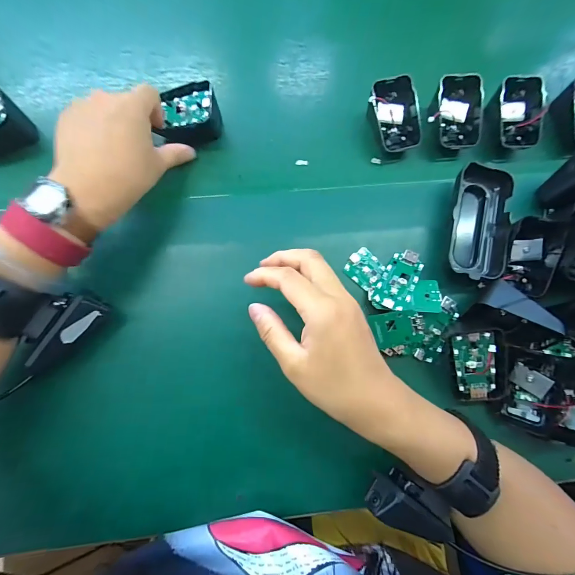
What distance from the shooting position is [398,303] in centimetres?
28.0

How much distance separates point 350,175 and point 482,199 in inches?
5.41

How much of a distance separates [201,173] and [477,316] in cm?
31.3

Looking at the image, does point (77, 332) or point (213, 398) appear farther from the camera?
point (213, 398)

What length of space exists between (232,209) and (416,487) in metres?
0.317

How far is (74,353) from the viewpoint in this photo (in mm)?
274

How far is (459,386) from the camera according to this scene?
275 millimetres

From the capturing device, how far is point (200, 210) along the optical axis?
1.133 ft

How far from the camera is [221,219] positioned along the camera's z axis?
0.358 meters

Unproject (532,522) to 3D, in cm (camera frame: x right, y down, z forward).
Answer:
(18.3, 17.5, 23.0)

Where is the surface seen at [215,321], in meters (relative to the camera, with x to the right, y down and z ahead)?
(-0.083, 0.039, 0.354)

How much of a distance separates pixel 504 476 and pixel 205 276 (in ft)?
1.093

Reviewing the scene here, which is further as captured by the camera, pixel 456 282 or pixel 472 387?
pixel 456 282

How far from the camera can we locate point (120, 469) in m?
0.282

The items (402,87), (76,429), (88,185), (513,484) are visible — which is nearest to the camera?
(88,185)

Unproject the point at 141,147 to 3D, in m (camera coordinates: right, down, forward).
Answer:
(-0.116, -0.111, 0.245)

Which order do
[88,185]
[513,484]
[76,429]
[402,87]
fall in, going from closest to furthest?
[88,185] → [513,484] → [76,429] → [402,87]

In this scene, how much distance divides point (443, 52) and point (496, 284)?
785 millimetres

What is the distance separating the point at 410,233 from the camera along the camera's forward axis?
1.077ft

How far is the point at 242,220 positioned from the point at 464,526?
0.361m

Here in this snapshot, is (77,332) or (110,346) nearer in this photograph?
(77,332)

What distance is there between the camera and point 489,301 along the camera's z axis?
0.853 feet

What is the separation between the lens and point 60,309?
245 mm
